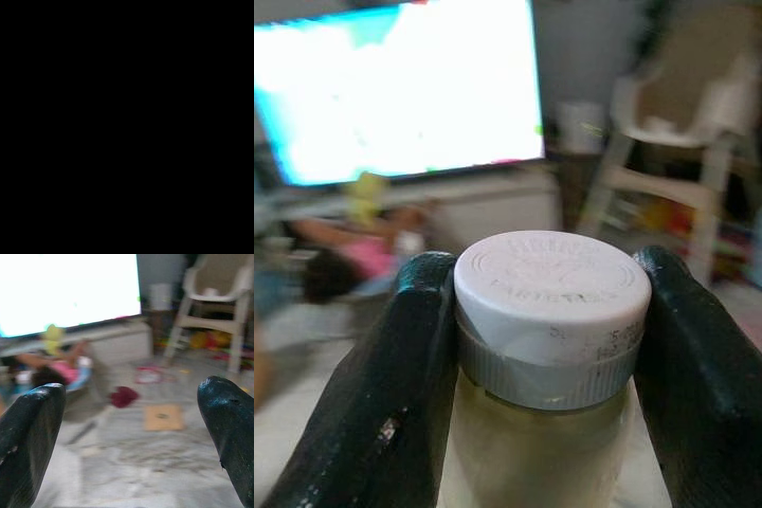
the pale marbled floor at pixel (x=162, y=465) further than 700 millimetres from cam
[1] Yes
[2] No
1

Of point (x=94, y=490) and point (x=222, y=412), is the latter farther from the camera?
[1] No
[2] Yes
1

How far from the camera would you say point (x=240, y=409) is?
[1] 70 millimetres
[2] 132 millimetres
1

